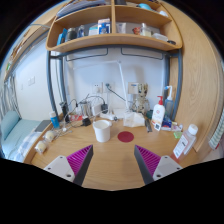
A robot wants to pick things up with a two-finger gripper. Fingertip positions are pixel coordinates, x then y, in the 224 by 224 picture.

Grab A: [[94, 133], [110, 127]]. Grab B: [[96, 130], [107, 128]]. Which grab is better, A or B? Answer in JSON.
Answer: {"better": "A", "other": "too_narrow"}

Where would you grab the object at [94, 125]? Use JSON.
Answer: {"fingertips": [[92, 130], [111, 128]]}

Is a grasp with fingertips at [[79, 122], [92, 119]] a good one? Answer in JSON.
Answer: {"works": true}

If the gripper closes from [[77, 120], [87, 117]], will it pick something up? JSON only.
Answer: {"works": false, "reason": "misses"}

